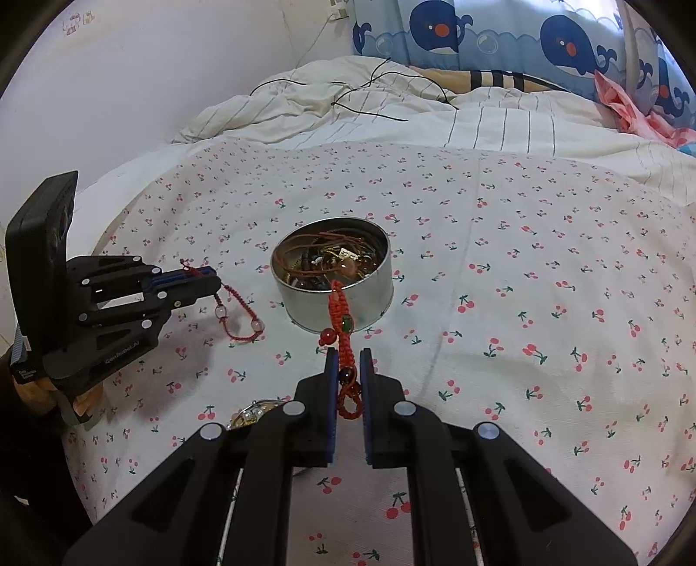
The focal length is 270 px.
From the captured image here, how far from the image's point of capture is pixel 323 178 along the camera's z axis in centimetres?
37.5

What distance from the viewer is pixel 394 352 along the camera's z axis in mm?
178

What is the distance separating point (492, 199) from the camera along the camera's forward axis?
0.273 m

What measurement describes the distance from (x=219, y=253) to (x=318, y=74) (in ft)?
2.489

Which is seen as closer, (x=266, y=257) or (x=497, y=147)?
(x=266, y=257)

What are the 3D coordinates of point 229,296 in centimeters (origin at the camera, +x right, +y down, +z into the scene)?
(-12.3, 0.4, 25.6)

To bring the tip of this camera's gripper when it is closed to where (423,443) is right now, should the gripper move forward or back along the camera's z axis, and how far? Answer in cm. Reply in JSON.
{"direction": "back", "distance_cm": 6.7}

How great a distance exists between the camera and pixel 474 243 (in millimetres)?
233

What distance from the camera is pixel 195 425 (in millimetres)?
165

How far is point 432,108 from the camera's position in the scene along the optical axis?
56.7cm

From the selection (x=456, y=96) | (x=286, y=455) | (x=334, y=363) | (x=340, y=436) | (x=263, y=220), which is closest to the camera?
(x=286, y=455)

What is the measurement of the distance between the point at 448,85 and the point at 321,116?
433 mm

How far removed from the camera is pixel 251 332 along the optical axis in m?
0.220

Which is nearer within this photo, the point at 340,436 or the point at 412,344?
the point at 340,436

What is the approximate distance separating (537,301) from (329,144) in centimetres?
50.5

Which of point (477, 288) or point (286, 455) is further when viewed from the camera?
point (477, 288)

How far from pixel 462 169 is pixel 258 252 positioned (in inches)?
11.55

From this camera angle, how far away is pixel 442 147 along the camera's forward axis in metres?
0.419

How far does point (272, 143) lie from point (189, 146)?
23.4 cm

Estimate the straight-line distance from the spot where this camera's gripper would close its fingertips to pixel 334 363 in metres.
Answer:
0.025

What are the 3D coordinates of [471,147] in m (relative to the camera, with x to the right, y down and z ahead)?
(0.234, -0.278, 0.421)

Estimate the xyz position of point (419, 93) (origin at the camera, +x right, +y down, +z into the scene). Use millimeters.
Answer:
(222, -637, 664)

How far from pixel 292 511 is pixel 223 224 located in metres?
0.368

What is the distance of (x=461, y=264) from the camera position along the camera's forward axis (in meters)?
0.219

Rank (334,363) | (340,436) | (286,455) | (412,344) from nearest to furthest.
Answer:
(286,455) < (334,363) < (340,436) < (412,344)

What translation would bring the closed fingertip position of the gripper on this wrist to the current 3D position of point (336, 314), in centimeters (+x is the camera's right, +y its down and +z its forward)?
(-0.8, -2.5, 0.7)

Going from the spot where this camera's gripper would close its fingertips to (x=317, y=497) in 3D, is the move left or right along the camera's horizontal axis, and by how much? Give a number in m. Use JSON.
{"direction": "left", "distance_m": 0.020}
